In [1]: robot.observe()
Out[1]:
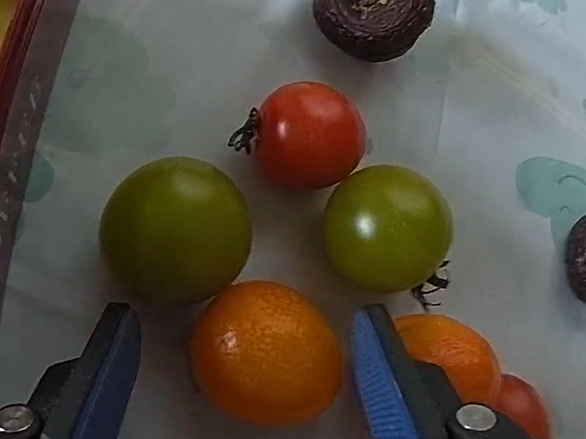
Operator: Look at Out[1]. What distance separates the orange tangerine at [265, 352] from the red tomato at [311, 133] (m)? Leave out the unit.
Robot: 0.058
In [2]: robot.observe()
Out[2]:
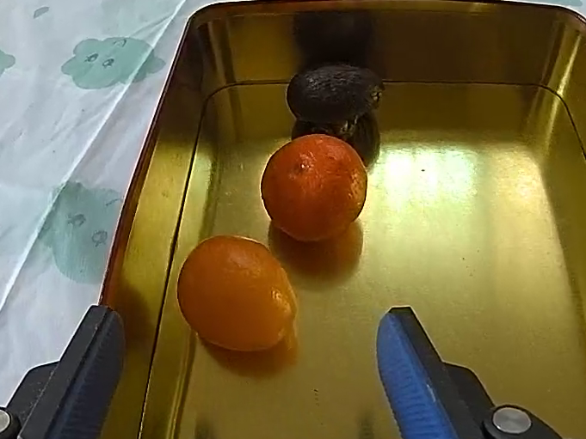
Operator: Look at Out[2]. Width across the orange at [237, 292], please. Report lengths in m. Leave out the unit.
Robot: 0.037
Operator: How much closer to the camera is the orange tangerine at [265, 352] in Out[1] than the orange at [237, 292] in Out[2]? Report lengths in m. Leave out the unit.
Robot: 0.043
